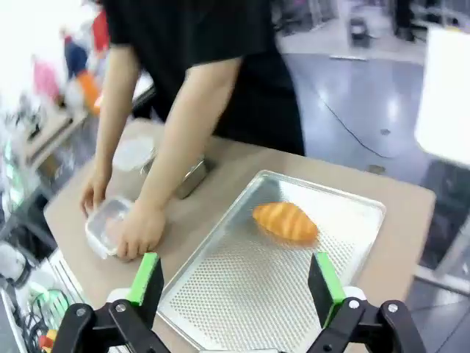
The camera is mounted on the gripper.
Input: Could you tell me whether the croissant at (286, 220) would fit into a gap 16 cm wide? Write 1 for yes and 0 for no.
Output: 1
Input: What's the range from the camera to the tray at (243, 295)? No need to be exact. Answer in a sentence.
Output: In this image, the depth of the tray at (243, 295) is roughly 45 cm.
